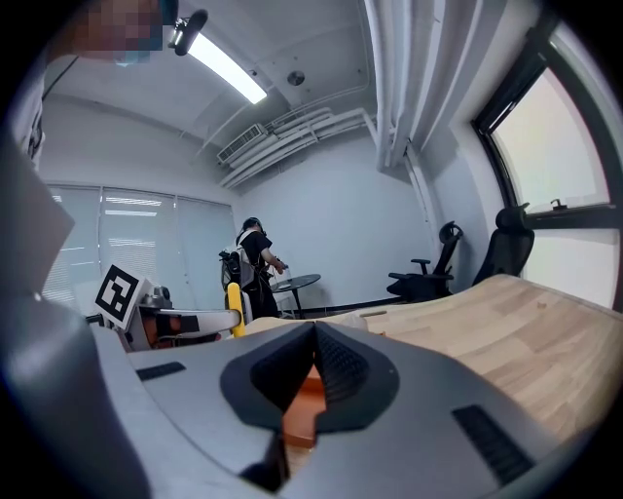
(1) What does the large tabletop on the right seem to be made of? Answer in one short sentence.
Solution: It seems to be made of light-coloured wood.
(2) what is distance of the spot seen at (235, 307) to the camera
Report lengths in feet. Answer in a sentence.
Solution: The spot seen at (235, 307) appears at a camera distance of 0.6ft.
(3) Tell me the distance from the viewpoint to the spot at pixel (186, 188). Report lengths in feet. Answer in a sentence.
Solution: The estimated depth of the spot at pixel (186, 188) from the camera is 5.8ft.
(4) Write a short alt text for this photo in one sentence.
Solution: Fisheye view over a gripper in a room with a person standing by a small round table in the background.
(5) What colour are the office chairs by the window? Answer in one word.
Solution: Black
